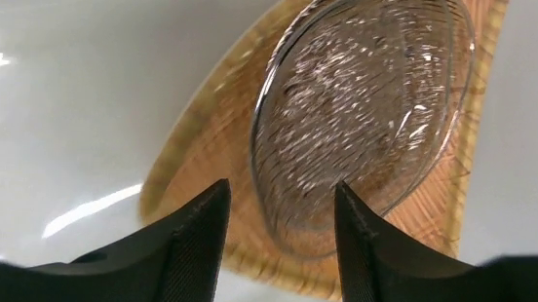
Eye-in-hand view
Input: Which vertical edge of the frame is not the closest one to the tan plate near 485,41, left or right?
Output: left
Input: Suppose a sheet of paper hides the photo's left half. Would most of the tan plate near 485,41 be hidden?
Output: no
